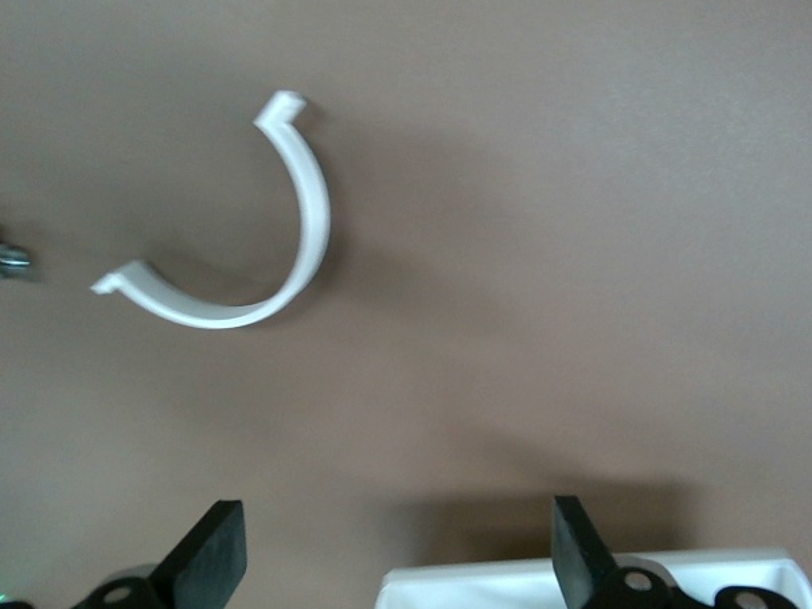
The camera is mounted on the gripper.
Query: Relative to the claw's center line in the wrist camera, how far up or down is the curved white clip in centimetres? Round it.
Result: 7 up
Query: How far in the gripper's pointing direction does the curved white clip lie beyond the fingertips in centimetres? Round it. Number only.
Result: 20
Query: If the gripper were to line up with the curved white clip, would it shift left or right?
Result: left
